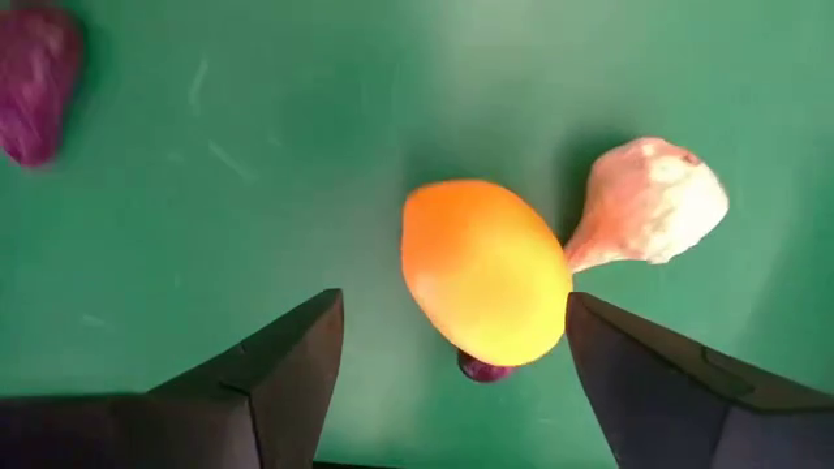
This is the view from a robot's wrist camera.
If the garlic bulb were slid straight toward the orange fruit near (485, 266), would it move left or right across the image?
left
If you cut the photo vertically between the orange fruit near (485, 266) and the garlic bulb, would the garlic bulb be on the right-hand piece?
yes
